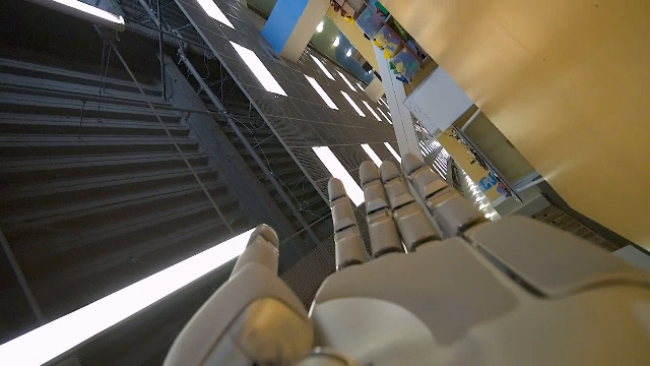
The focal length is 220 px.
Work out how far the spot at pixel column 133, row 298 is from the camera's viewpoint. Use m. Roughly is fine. 1.3
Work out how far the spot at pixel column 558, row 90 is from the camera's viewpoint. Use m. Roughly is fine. 0.5
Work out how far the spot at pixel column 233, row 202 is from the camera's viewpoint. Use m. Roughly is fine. 4.0
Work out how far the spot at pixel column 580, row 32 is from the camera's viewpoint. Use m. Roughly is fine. 0.3
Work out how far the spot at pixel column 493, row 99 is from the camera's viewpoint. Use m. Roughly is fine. 0.9
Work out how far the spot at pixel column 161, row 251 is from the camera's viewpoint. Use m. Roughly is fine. 2.8
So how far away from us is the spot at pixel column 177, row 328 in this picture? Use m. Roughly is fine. 2.4
